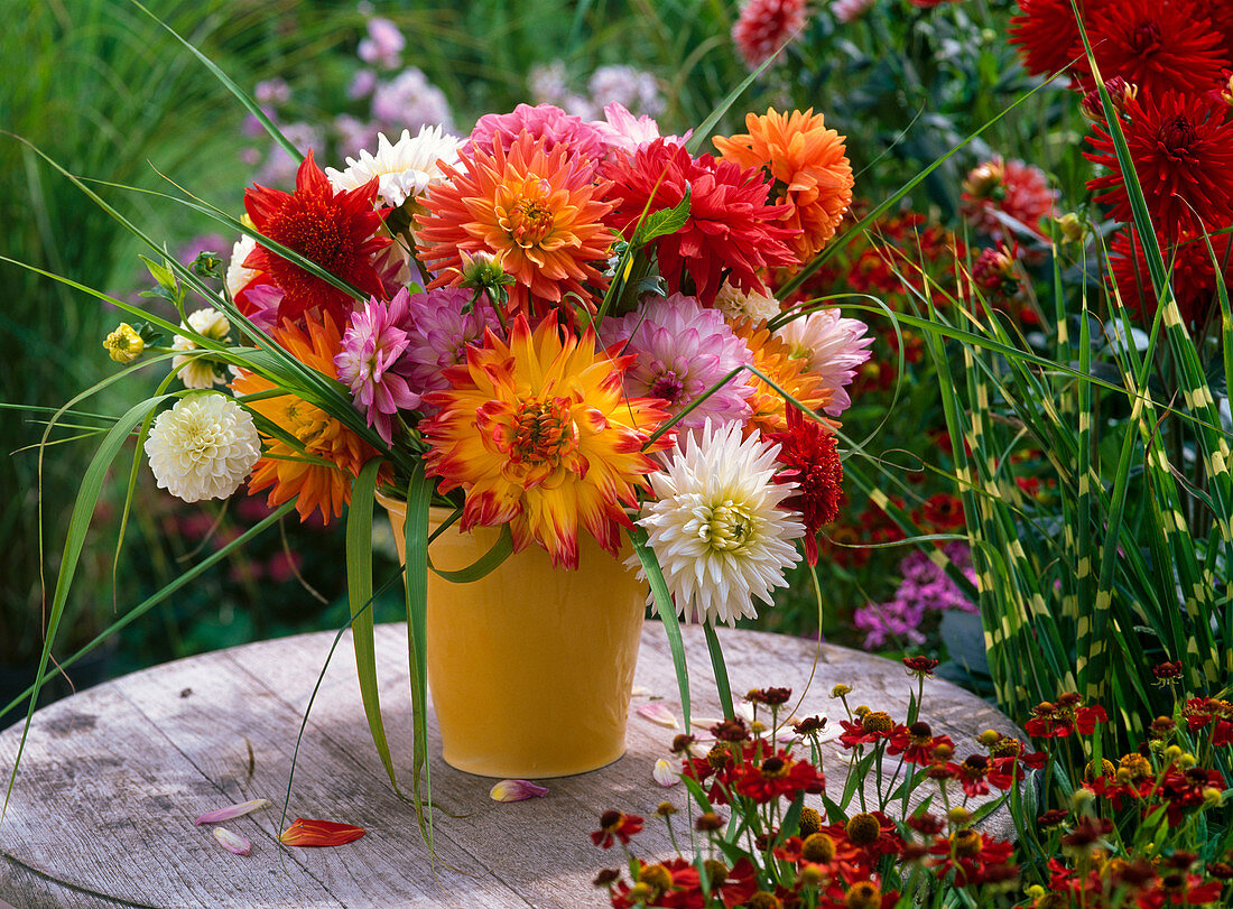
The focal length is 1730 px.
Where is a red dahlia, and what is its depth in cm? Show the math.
Location: (712, 216)
Edge pixels: (611, 161), (788, 266)
Apparent size = √((788 - 611)² + (266 - 161)²) = 206 px
True size ≈ 11.2 cm
Depth = focal length · true size / apparent size = 1730 · 11.2 / 206 = 94.1 cm
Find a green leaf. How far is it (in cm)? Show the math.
Location: (364, 603)
Edge pixels: (364, 465), (396, 790)
Apparent size = √((396 - 364)² + (790 - 465)²) = 327 px
True size ≈ 17.1 cm
Depth = focal length · true size / apparent size = 1730 · 17.1 / 327 = 90.5 cm
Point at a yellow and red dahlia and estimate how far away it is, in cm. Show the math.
Location: (541, 439)
Edge pixels: (457, 365), (628, 520)
Apparent size = √((628 - 457)² + (520 - 365)²) = 231 px
True size ≈ 12.1 cm
Depth = focal length · true size / apparent size = 1730 · 12.1 / 231 = 90.6 cm
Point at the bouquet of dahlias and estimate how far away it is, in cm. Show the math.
Location: (526, 352)
Edge pixels: (119, 358), (864, 340)
Apparent size = √((864 - 119)² + (358 - 340)²) = 745 px
True size ≈ 40.7 cm
Depth = focal length · true size / apparent size = 1730 · 40.7 / 745 = 94.5 cm
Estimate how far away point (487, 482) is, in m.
0.916
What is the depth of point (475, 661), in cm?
102.7
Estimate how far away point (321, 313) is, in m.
0.972
